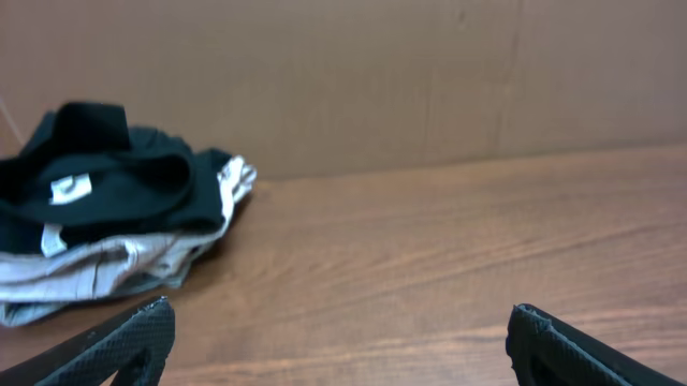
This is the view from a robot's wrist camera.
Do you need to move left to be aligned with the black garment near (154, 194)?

yes

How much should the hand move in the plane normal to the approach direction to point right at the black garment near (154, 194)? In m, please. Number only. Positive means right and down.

(-0.176, 0.070)

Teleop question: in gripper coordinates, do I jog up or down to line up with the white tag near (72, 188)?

down

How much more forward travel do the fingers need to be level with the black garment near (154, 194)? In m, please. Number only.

0.217

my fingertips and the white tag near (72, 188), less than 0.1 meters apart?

no

